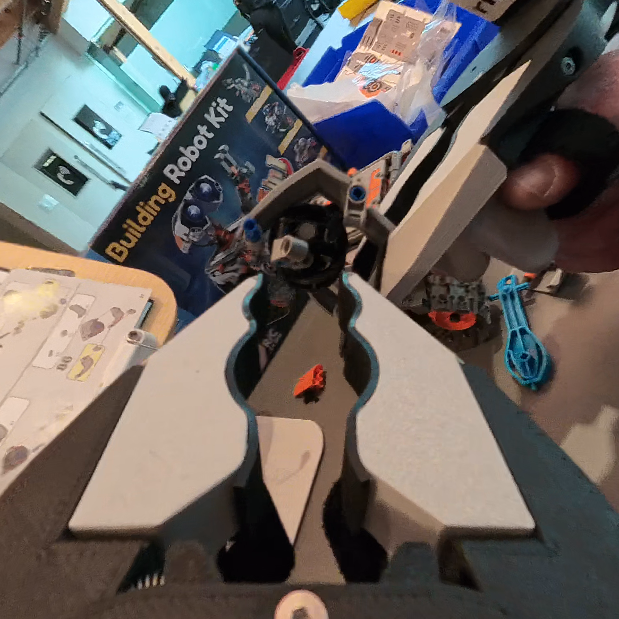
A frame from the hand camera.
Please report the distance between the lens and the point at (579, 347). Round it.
Around 27 centimetres.

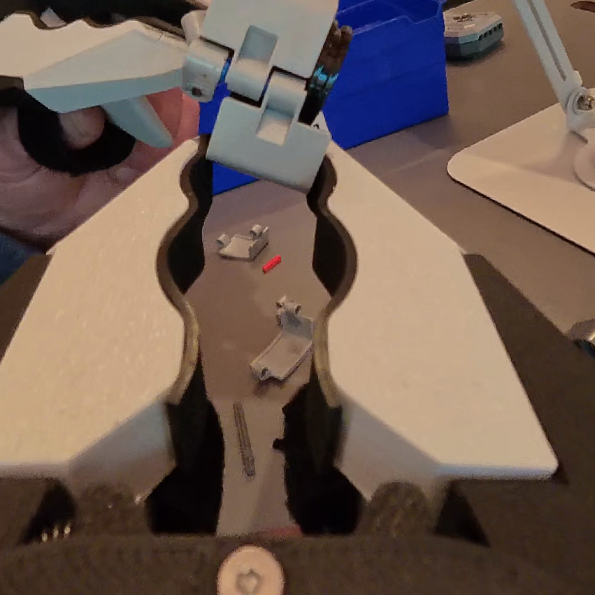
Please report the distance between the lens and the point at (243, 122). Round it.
Around 11 centimetres.

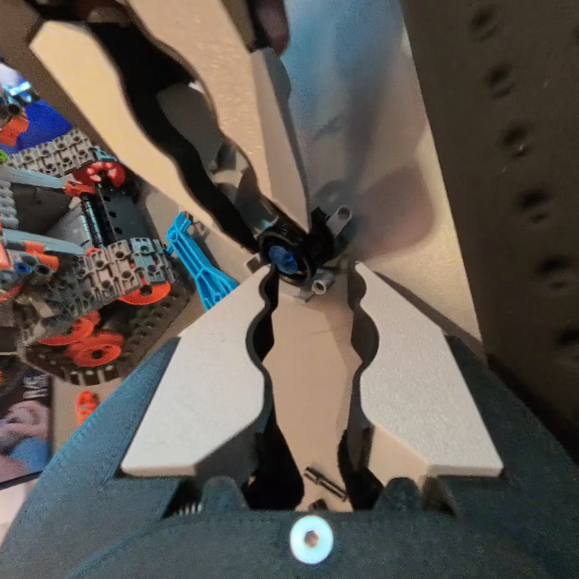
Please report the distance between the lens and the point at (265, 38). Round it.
Around 11 centimetres.

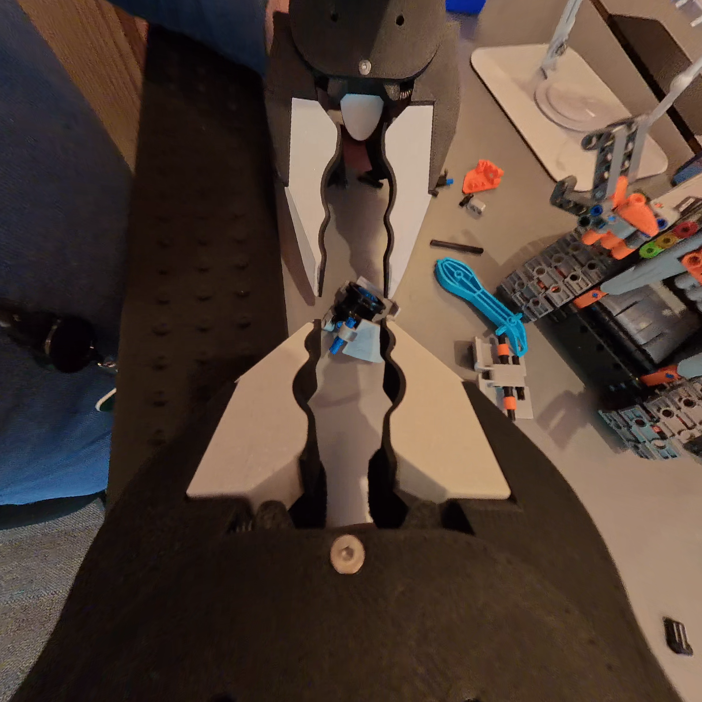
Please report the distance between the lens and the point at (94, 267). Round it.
Around 18 centimetres.

